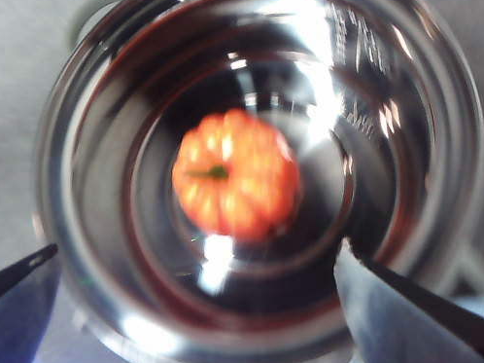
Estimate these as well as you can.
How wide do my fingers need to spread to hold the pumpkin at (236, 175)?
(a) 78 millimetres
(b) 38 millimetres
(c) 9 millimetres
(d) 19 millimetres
(a)
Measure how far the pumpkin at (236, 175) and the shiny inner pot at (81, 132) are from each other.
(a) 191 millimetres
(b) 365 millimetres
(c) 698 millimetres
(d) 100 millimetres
(d)
